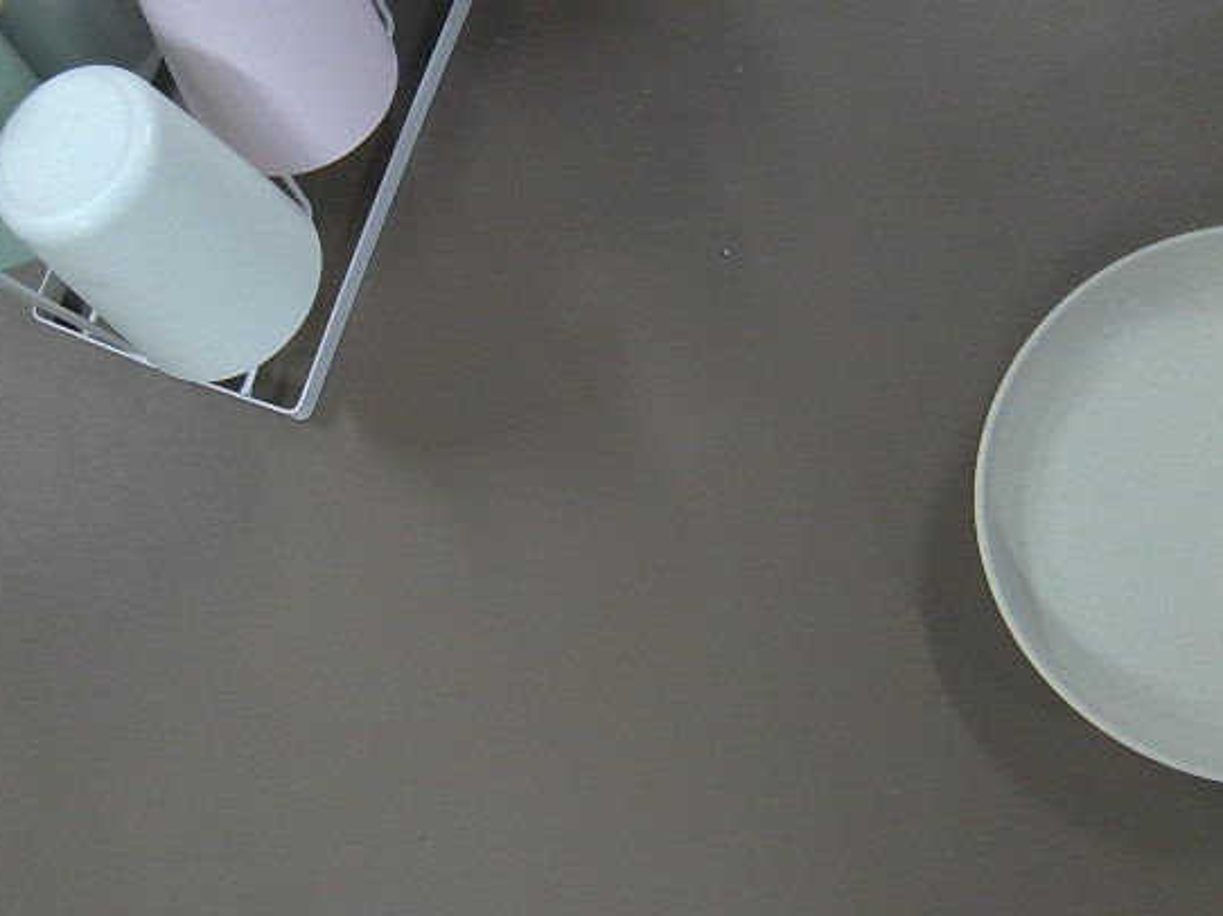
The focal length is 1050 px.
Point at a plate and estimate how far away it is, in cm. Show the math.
Pixel: (1136, 497)
Endpoints: (1111, 265), (1111, 736)
Apparent span = 736 - 265 = 471 px
True span ≈ 17.0 cm
Depth = focal length × true span / apparent span = 1050 × 17.0 / 471 = 37.9 cm
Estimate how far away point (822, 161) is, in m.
0.421
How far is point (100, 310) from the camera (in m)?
0.325
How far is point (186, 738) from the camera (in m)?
0.440
